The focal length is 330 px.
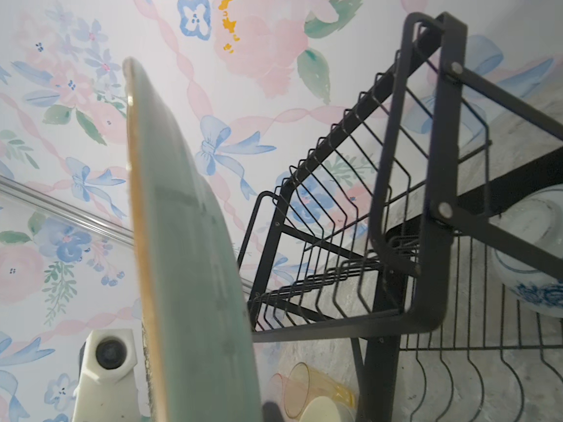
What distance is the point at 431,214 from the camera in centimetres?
17.7

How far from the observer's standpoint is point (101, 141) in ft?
2.28

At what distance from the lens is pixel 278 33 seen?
510 mm

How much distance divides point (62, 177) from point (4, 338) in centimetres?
38.5

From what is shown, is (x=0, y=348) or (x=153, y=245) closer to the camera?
(x=153, y=245)

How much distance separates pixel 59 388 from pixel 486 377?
77.8cm

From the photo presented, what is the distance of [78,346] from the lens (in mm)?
702

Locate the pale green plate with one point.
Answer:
(195, 297)

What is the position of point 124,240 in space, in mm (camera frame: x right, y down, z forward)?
(-459, 82, 893)

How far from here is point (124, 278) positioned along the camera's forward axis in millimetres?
848

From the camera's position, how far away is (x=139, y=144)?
0.07 m

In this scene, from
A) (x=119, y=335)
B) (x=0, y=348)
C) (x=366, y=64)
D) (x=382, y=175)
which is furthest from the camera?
(x=0, y=348)

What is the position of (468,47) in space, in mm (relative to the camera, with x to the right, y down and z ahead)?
(243, -202, 496)

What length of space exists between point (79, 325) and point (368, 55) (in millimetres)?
806

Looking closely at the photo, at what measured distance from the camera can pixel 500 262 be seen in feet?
1.12

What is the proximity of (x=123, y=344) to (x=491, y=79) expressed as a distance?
22.20 inches

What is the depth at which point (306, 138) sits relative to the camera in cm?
62.6
